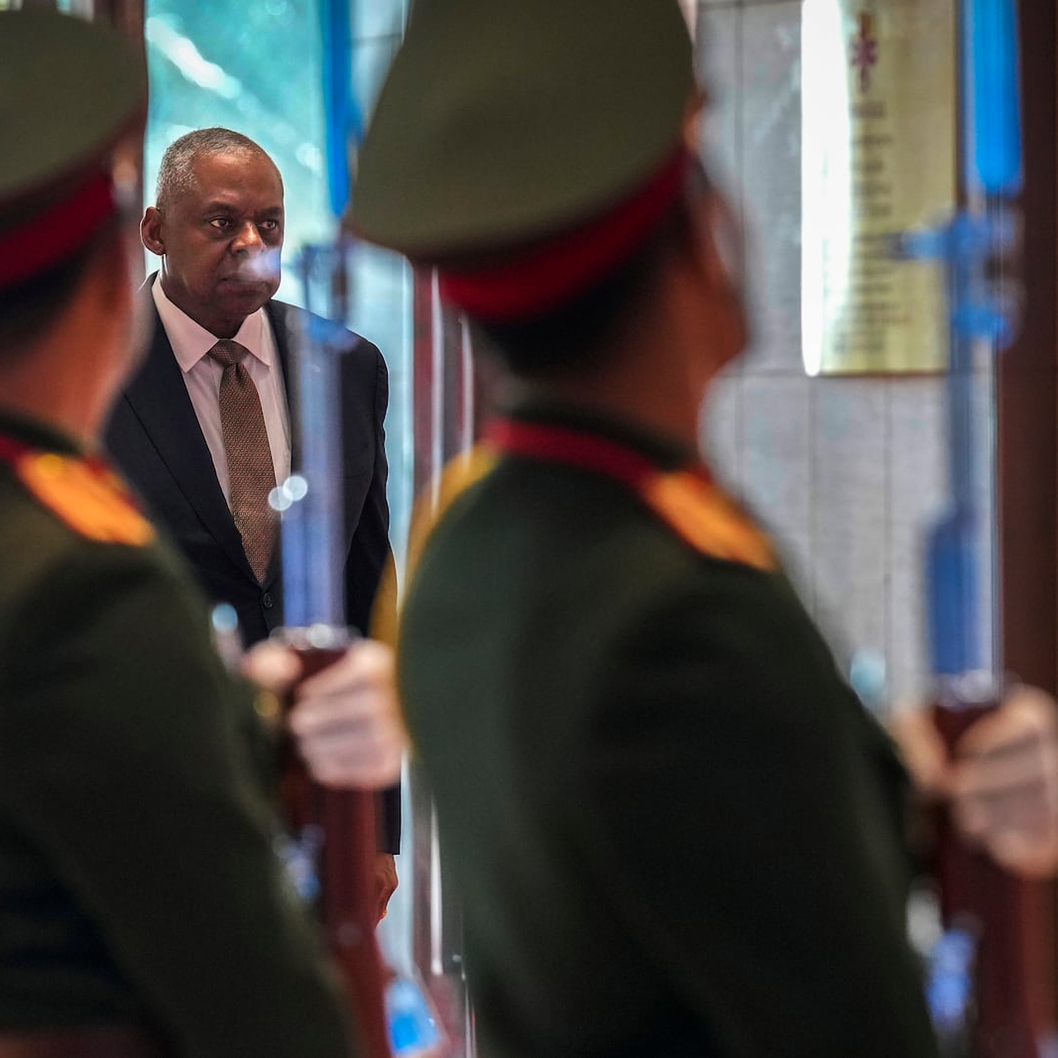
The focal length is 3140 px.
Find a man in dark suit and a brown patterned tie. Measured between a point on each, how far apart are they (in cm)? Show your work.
Man in dark suit: at (245, 396), depth: about 410.1 cm
Brown patterned tie: at (248, 455), depth: about 408.3 cm
Offset in the image plane: about 7.9 cm
Depth offset = 410.1 - 408.3 = 1.8 cm
Straight-line distance = sqrt(offset in the image plane^2 + depth offset^2) = sqrt(7.9^2 + 1.8^2) = 8.1 cm
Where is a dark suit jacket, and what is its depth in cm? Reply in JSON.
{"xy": [205, 511], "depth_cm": 401.2}
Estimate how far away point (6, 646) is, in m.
2.575
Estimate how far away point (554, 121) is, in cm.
256.1
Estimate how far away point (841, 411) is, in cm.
484.8
